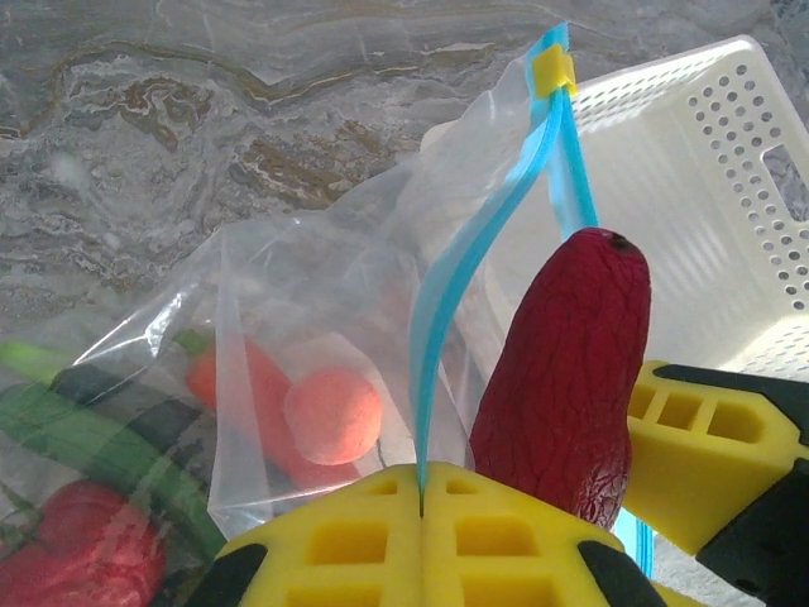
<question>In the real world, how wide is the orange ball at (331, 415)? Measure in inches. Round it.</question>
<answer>2 in</answer>
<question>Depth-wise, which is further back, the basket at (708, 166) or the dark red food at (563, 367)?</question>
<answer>the basket</answer>
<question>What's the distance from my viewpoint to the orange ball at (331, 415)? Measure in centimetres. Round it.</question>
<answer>24 cm</answer>
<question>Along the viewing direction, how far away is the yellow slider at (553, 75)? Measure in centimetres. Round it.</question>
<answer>12 cm</answer>
